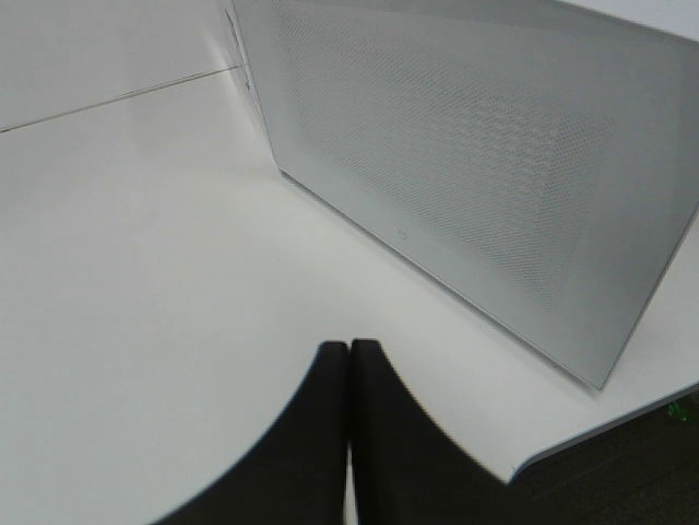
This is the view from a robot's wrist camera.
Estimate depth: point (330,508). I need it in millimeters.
61 millimeters
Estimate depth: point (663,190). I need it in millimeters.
242 millimeters
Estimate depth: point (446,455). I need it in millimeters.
74 millimeters
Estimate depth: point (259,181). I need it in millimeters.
554 millimeters
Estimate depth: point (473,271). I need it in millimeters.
392 millimeters
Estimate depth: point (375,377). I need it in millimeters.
98 millimeters
